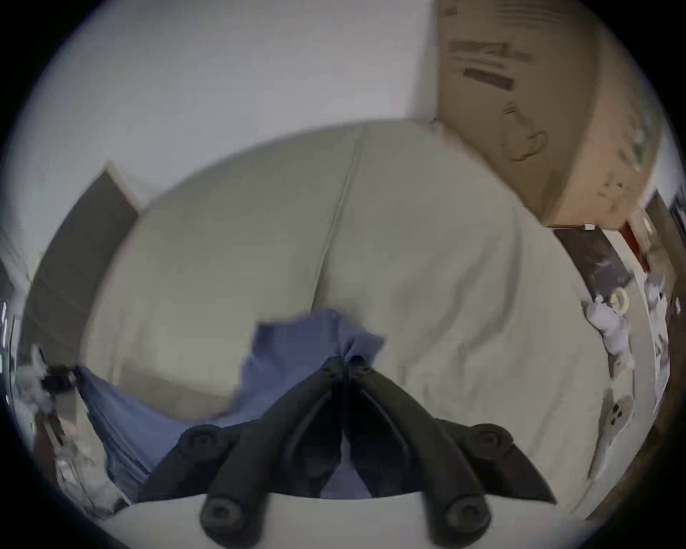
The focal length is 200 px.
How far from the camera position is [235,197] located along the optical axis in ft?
1.367

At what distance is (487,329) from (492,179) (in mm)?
332

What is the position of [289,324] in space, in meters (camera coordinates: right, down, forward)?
(-0.060, 0.057, 0.220)

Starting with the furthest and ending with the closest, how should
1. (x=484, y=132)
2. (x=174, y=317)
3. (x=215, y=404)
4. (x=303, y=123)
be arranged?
(x=303, y=123) > (x=484, y=132) > (x=174, y=317) > (x=215, y=404)

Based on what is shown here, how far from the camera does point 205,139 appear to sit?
574 millimetres

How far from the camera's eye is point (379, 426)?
62 mm

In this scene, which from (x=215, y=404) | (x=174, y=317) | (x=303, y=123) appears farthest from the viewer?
(x=303, y=123)

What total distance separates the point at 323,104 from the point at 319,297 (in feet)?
2.273

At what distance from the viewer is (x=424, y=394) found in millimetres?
160

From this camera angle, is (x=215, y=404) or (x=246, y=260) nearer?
(x=215, y=404)

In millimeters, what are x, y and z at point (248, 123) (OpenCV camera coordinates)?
(-353, -562, 565)

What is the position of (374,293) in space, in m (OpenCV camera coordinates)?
(0.036, 0.022, 0.226)

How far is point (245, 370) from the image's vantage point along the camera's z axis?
197 millimetres

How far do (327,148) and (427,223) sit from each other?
1.202 ft

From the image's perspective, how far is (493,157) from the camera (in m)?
0.341

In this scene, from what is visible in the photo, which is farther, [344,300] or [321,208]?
[321,208]

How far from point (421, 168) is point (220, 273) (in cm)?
42.0

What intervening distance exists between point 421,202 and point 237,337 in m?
0.330

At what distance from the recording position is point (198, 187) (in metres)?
0.546

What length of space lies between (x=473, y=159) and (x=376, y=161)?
243mm

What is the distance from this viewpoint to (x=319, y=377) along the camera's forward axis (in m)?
0.087

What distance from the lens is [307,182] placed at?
1.260ft
